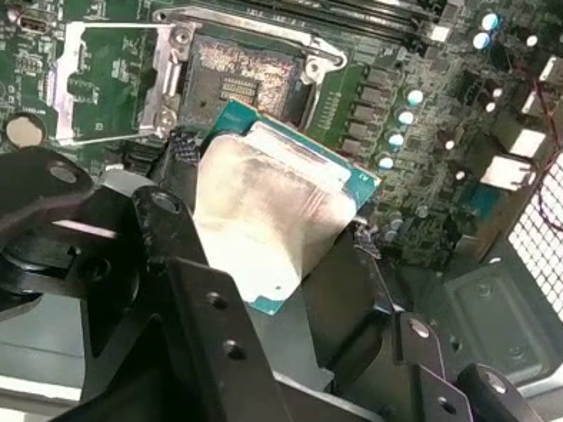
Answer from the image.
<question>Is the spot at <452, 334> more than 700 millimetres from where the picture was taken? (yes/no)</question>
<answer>No.</answer>
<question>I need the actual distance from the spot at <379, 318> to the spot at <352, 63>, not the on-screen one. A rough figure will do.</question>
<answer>210 millimetres.</answer>
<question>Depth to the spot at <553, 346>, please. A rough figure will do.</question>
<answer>272 millimetres.</answer>
